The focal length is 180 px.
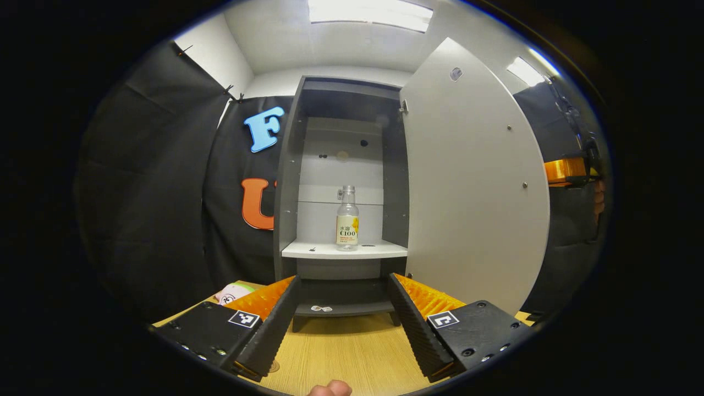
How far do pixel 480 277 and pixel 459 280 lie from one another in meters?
0.051

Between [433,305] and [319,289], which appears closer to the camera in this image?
[433,305]

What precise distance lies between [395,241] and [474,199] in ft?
1.210

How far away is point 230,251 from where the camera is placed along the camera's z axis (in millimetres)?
746

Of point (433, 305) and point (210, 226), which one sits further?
point (210, 226)

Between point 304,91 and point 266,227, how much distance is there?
0.703m

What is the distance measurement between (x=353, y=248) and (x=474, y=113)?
454 mm

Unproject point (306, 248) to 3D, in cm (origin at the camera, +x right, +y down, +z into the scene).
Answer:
(-12.5, 15.4, 46.3)

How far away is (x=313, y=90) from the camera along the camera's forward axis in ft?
1.546

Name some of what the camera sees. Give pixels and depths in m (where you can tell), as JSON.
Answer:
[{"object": "wooden table", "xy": [352, 357]}, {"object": "grey cabinet", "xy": [341, 187]}, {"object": "pink plush toy", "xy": [234, 293], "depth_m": 0.423}, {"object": "round coaster", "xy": [273, 367]}, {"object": "cabinet door", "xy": [472, 182], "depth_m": 0.242}, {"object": "clear bottle", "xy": [347, 219]}]

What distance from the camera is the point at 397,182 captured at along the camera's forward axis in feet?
1.845

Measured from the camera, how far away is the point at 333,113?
2.147 feet

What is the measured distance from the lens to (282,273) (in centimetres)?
38.4

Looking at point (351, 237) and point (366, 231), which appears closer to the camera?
point (351, 237)

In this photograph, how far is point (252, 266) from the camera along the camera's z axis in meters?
0.756

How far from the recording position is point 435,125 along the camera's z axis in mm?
338

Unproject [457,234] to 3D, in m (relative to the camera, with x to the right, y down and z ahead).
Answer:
(0.190, 0.071, 0.269)

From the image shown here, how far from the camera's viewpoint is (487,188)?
0.690ft
